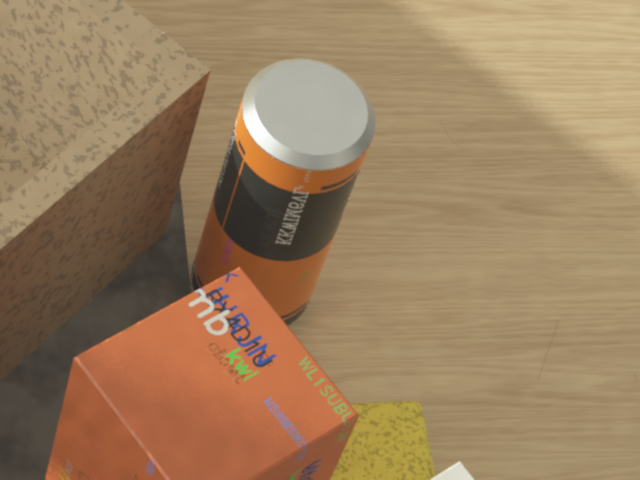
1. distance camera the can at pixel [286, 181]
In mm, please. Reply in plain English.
The z-distance from the camera to the can at pixel [286, 181] is 906 mm.
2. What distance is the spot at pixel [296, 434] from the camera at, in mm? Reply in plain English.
The range from the camera to the spot at pixel [296, 434] is 779 mm.
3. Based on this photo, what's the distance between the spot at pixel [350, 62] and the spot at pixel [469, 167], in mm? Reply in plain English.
Measured point to point, the spot at pixel [350, 62] and the spot at pixel [469, 167] are 76 mm apart.
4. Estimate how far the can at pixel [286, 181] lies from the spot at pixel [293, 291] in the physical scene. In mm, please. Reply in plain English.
The segment joining the spot at pixel [293, 291] and the can at pixel [286, 181] has a length of 84 mm.
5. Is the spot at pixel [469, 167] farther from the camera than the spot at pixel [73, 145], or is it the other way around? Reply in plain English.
Checking the spot at pixel [469, 167] against the spot at pixel [73, 145], the farther from the camera turns out to be the spot at pixel [469, 167].
